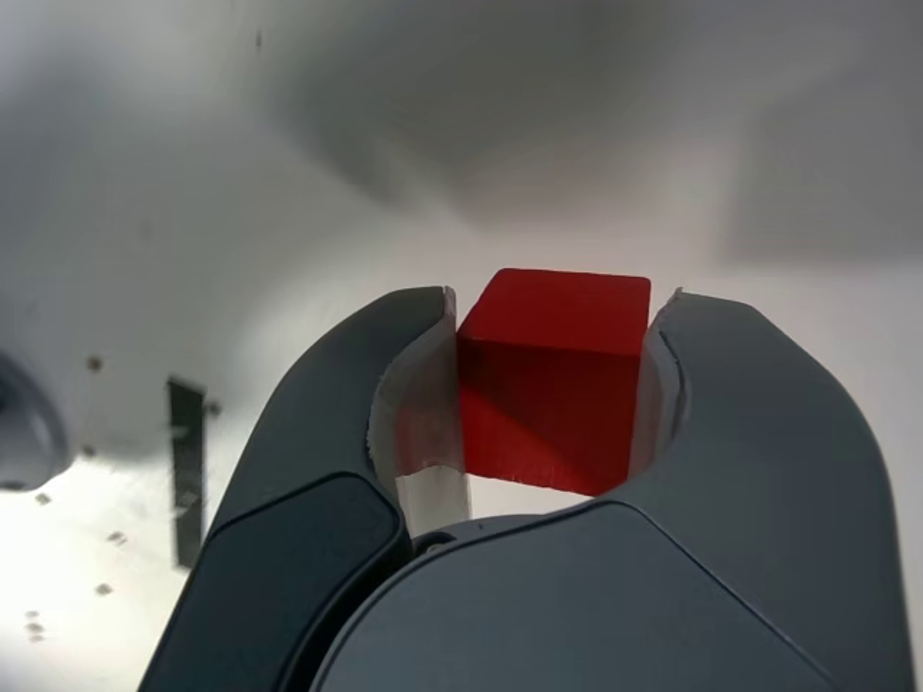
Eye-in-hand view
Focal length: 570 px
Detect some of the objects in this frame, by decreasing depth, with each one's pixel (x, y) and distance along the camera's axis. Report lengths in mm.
gray round object: [33, 450], 297 mm
black strip: [186, 401], 270 mm

